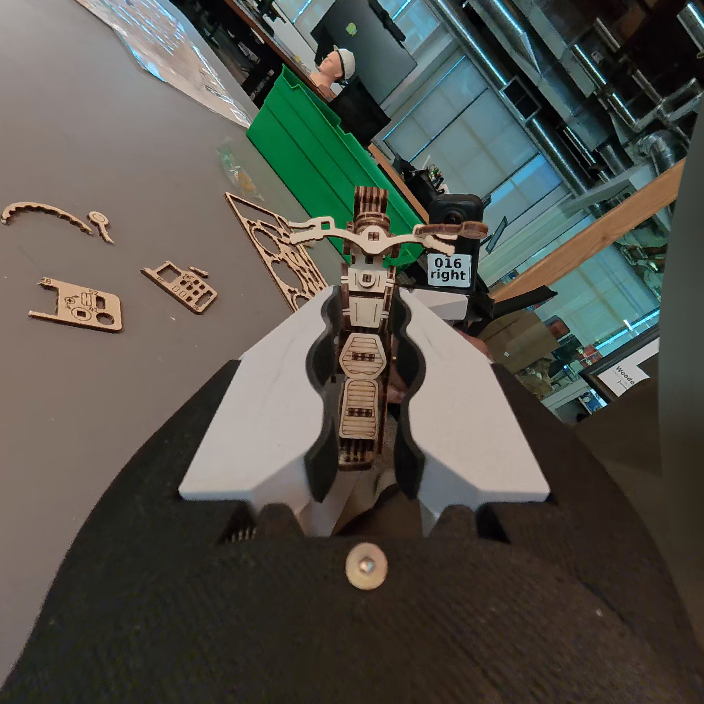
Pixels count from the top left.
The curved toothed strip near (42,208) — depth? A rough figure will do. 178 millimeters
Given the green bin near (316,153) and the forked plate near (78,305), return the one closer to the camera. the forked plate
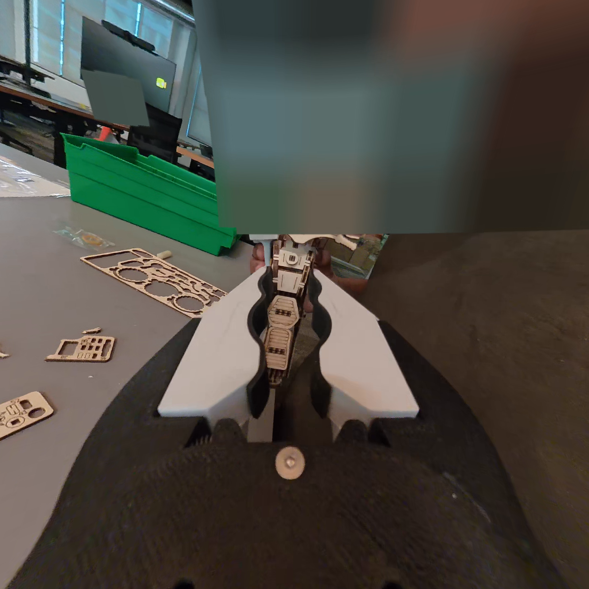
The green bin near (140,188) — depth? A rough figure will do. 420 millimeters
Given the grey desk near (95,286) and the spot at (50,378), return the one closer to the camera. the spot at (50,378)
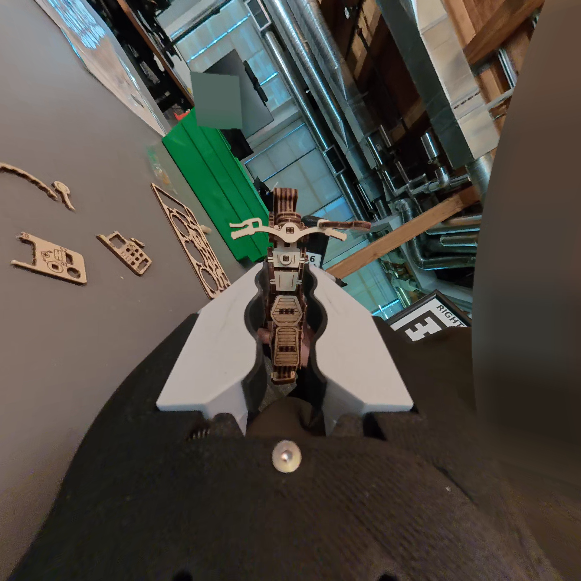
The wooden motorcycle model near (286,314) — depth? A rough figure will do. 144 millimeters
Given the spot at (458,335) and the curved strip near (28,179), return the one closer to the camera. the curved strip near (28,179)
